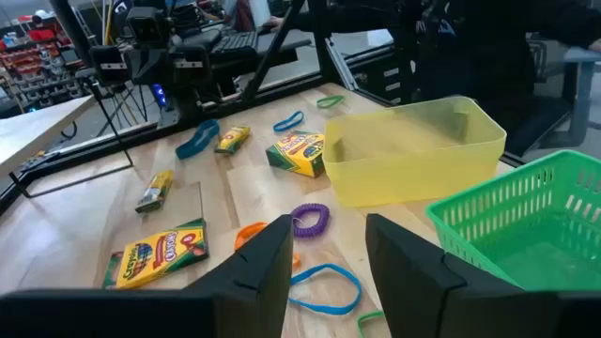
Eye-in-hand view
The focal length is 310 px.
Project the fingertip-to-green basket @ (518, 224) vector onto the approach axis: how long is it in cm?
Answer:
14.9 cm
What side-to-side motion aligns the claw with the green basket @ (518, 224) in cm?
Answer:
18.9 cm to the right
